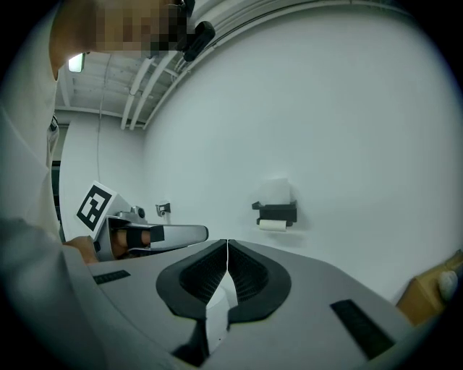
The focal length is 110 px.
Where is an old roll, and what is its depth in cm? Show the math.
Location: (273, 225)
Edge pixels: (258, 224), (286, 226)
Size in the image = sqrt((286 - 258)^2 + (226 - 224)^2) = 28 px
True size ≈ 10.2 cm
Depth = focal length * true size / size in the image = 110 * 10.2 / 28 = 40.1 cm
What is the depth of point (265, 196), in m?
0.437
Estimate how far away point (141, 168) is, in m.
1.616
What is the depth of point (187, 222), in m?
0.830
